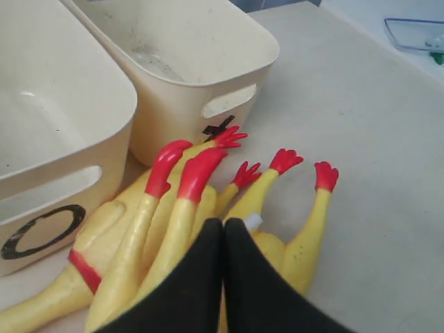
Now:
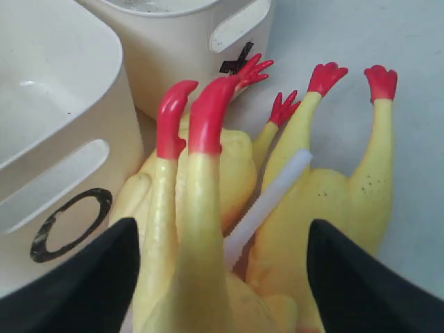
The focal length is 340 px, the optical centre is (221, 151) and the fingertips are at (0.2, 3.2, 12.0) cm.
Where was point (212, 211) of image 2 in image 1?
[184, 244]
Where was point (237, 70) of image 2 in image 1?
[216, 133]
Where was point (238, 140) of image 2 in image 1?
[207, 193]
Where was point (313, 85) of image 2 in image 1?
[274, 164]
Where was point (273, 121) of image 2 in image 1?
[236, 183]
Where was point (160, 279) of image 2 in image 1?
[120, 293]
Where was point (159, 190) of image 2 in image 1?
[139, 219]
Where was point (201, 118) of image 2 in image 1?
[193, 174]
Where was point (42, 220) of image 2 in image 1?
[25, 222]
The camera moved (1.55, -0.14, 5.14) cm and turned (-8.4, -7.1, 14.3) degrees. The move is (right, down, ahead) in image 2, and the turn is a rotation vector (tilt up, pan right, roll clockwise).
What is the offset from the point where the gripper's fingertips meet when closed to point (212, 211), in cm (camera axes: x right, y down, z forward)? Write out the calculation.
Match in image 1: (184, 244)
Lens distortion: small
Without the rotation = (184, 244) rotated by (8.4, 7.1, -14.3) degrees = (244, 193)
Parallax in x = 244 - 212 = 32 px
Pixels from centre = 244 - 221 = 23 px
Depth = (focal length · move right - pixels from centre · move ahead) / parallax = (340 · 1.55 - 23 · 5.14) / 32 = (527 - 118.22) / 32 = 408.78 / 32 = 12.8 cm
Right of the camera = (x - centre x) · depth / focal length = (212 - 221) · 12.8 / 340 = -0.3 cm
Down from the camera = (y - centre y) · depth / focal length = (211 - 151) · 12.8 / 340 = 2.3 cm
Offset = (right, down, depth) - fingertips = (-0.3, 2.3, 12.8) - (0.2, 3.2, 12.0) = (-0.5, -0.9, 0.8) cm
Would closing now pinch that exact spot? maybe
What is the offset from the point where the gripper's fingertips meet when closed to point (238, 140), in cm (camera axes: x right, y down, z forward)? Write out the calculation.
Match in image 1: (207, 193)
Lens distortion: small, but the point shifts too little to triangulate reliably
Depth ≈ 24.2 cm
Right of the camera = (x - centre x) · depth / focal length = (238 - 221) · 24.2 / 340 = 1.2 cm
Down from the camera = (y - centre y) · depth / focal length = (140 - 151) · 24.2 / 340 = -0.8 cm
Offset = (right, down, depth) - fingertips = (1.2, -0.8, 24.2) - (0.2, 3.2, 12.0) = (1.0, -4.0, 12.2) cm
Would closing now pinch that exact spot? no
